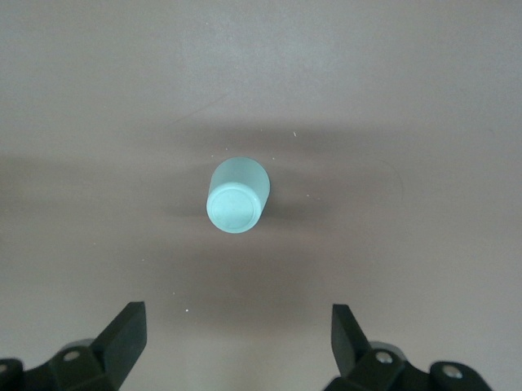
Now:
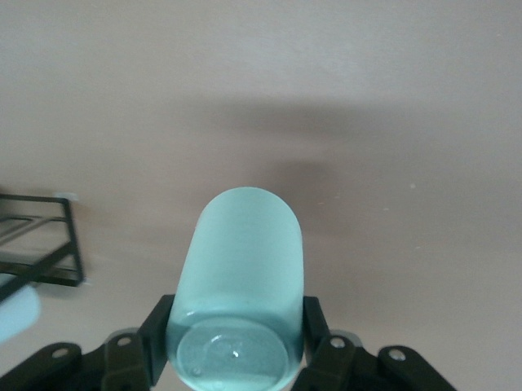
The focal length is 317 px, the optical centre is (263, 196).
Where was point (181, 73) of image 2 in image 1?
[60, 29]
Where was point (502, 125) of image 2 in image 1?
[363, 73]
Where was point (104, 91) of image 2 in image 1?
out of view
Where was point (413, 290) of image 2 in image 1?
[309, 240]
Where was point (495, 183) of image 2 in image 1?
[366, 130]
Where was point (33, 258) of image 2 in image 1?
out of view
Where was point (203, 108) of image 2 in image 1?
[87, 65]
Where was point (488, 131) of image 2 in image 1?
[352, 79]
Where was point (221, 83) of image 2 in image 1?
[101, 39]
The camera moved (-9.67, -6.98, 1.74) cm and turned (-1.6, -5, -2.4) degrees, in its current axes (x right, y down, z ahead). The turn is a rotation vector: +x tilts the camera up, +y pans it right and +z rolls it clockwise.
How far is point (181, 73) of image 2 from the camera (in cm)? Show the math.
In image 1: (60, 29)
Lens distortion: small
Corrected for the turn = (60, 29) rotated by (1.6, 5, 2.4) degrees = (101, 19)
Shift in x = 101 − 181 = -80 px
Pixels from centre = 101 − 263 = -162 px
Depth = (focal length × move right − pixels from centre × move ahead) ÷ shift = (317 × (-9.67) − (-162) × 1.74) ÷ (-80) = (-3065.39 − (-281.88)) ÷ (-80) = -2783.51 ÷ (-80) = 34.8 cm
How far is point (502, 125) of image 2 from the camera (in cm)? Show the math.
In image 1: (363, 73)
Lens distortion: small
Corrected for the turn = (363, 73) rotated by (1.6, 5, 2.4) degrees = (401, 64)
Shift in x = 401 − 502 = -101 px
Pixels from centre = 401 − 263 = 138 px
Depth = (focal length × move right − pixels from centre × move ahead) ÷ shift = (317 × (-9.67) − 138 × 1.74) ÷ (-101) = (-3065.39 − 240.12) ÷ (-101) = -3305.51 ÷ (-101) = 32.7 cm
